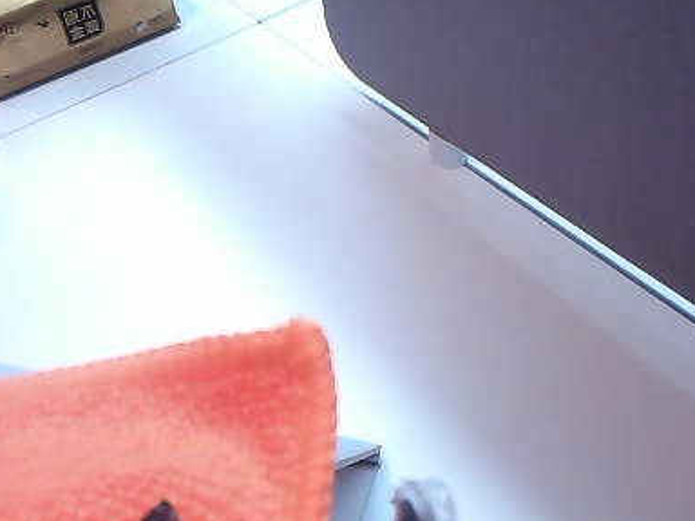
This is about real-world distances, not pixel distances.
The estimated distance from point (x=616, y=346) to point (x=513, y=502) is 9.0cm.
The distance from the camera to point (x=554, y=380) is 36.2cm.
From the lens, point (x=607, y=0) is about 30.1cm away.
